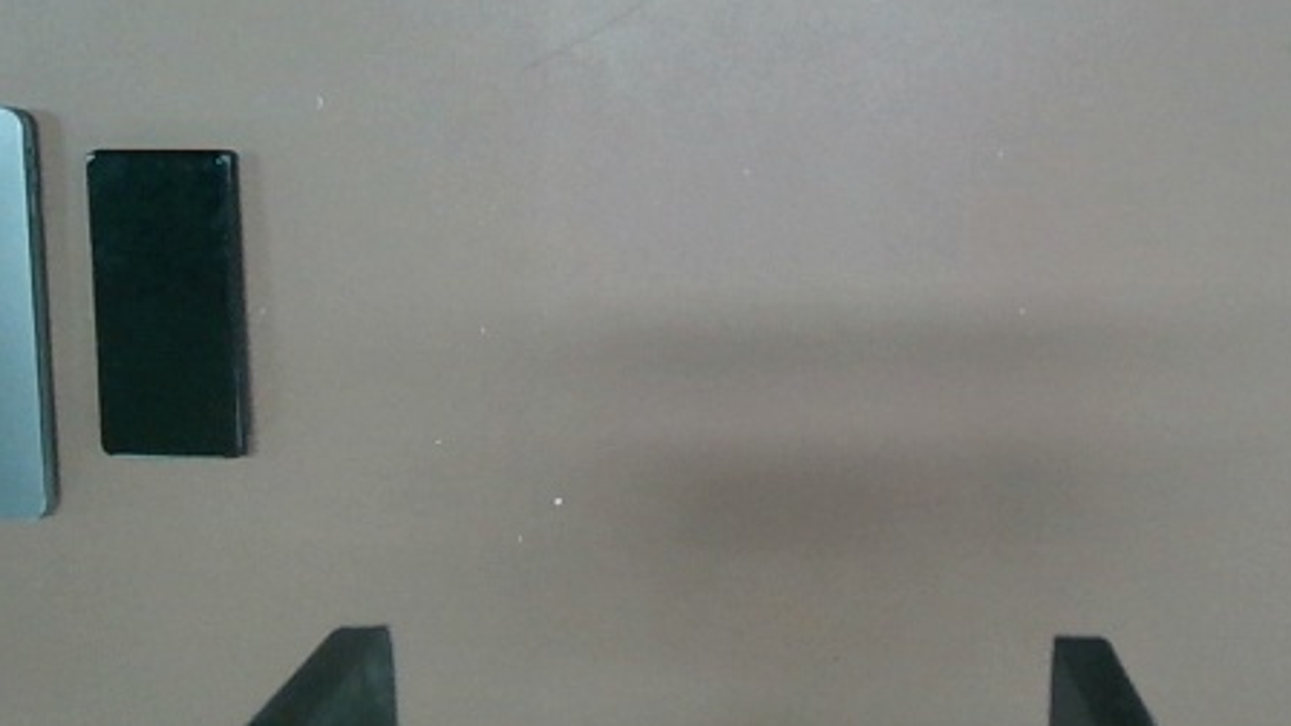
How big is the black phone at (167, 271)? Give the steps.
Actual span ≈ 15.5 cm
Edge pixels: (161, 150), (177, 452)
Span in the image = √((177 - 161)² + (452 - 150)²) = 302 px
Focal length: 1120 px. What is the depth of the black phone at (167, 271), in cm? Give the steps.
Depth = focal length × actual span / span in the image = 1120 × 15.5 / 302 = 57.5 cm
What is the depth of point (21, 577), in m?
0.585
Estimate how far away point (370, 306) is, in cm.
56.7
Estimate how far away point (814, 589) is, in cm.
58.4
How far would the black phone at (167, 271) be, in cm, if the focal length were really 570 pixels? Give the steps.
Depth = focal length × actual span / span in the image = 570 × 15.5 / 302 = 29.3 cm
